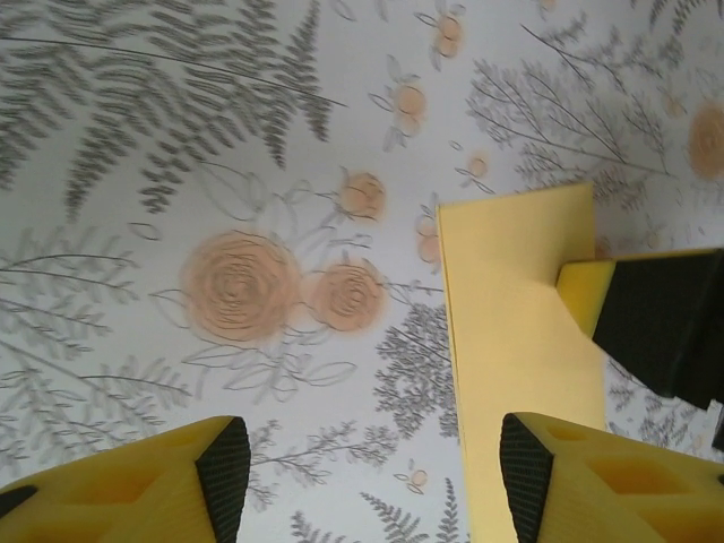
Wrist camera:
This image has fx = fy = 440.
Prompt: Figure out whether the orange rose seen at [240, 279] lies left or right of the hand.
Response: left

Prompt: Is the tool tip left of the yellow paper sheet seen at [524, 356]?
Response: yes

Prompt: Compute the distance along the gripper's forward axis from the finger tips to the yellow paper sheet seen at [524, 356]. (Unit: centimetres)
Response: 10.8 centimetres

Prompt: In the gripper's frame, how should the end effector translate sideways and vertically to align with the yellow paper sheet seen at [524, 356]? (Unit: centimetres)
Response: right: 7.6 centimetres, then down: 6.0 centimetres

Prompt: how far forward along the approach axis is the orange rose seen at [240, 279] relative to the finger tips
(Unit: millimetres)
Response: 69 millimetres

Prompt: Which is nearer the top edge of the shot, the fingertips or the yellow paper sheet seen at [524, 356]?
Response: the yellow paper sheet seen at [524, 356]

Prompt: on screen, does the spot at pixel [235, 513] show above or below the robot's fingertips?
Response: below

